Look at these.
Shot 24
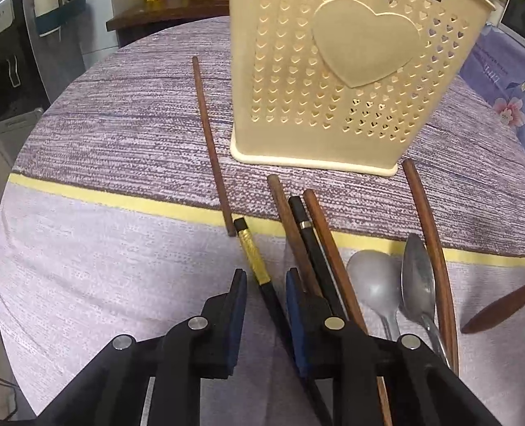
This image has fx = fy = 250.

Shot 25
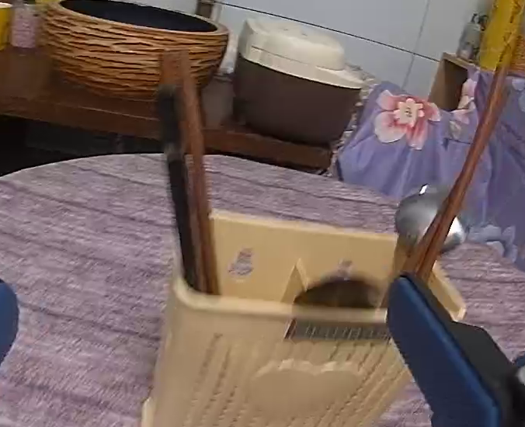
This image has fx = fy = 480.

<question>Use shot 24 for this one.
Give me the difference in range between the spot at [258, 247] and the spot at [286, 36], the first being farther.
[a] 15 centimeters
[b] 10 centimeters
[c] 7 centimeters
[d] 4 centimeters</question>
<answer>d</answer>
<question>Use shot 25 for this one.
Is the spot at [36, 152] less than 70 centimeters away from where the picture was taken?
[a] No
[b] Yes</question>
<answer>a</answer>
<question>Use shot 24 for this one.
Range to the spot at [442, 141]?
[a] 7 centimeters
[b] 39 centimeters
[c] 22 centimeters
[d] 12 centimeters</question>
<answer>c</answer>
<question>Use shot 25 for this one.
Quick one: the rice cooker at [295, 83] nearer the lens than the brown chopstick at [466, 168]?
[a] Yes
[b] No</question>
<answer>b</answer>
